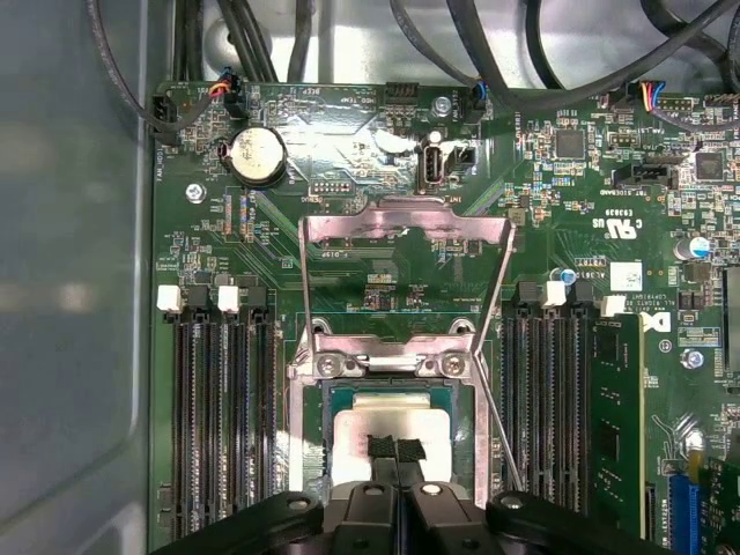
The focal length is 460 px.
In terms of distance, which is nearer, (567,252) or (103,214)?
(103,214)

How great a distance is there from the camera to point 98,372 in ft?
0.47

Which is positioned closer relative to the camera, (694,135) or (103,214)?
(103,214)

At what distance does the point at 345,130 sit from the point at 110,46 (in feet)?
0.27

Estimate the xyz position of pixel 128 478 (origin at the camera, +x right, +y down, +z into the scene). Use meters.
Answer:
(-0.086, 0.070, 0.162)

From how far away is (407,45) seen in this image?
19.6cm

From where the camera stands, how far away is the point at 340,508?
0.361ft

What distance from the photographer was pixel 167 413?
0.565ft

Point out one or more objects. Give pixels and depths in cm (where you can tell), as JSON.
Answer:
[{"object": "thin lever", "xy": [501, 427], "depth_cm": 17.8}, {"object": "cpu", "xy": [370, 417], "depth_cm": 16.9}, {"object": "hinged cover", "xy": [406, 226]}]

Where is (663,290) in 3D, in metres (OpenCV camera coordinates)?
(0.119, 0.003, 0.184)

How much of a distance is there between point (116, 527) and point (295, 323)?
0.305ft

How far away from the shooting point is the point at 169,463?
172 mm

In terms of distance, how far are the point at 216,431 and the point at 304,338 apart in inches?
1.91

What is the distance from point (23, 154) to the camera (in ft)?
0.36

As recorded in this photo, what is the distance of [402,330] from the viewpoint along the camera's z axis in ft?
0.59

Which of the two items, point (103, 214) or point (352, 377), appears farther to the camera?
point (352, 377)

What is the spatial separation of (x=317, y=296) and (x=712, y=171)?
6.66 inches

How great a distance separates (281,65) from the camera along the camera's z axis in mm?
195
